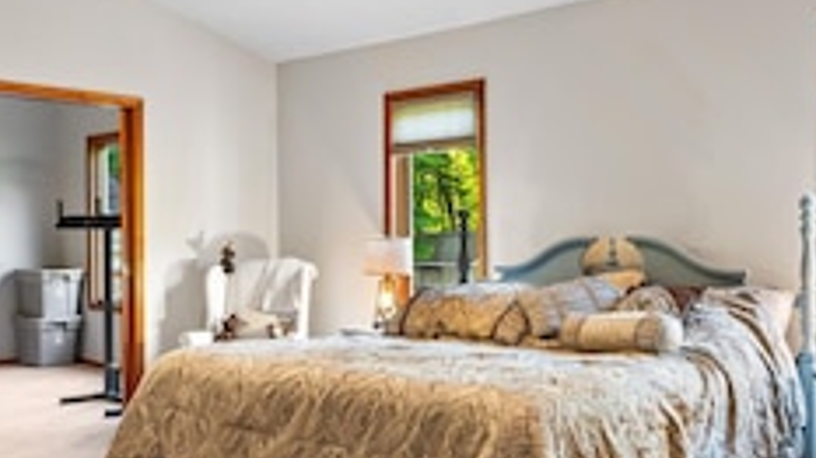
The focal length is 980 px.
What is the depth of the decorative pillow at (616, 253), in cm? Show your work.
Edge pixels: (581, 258), (644, 257)
Real size ≈ 33.6 cm
Size in pixels = √((644 - 581)² + (258 - 257)²) = 63 px
Distance from the camera = focal length · real size / size in pixels = 980 · 33.6 / 63 = 522.7 cm
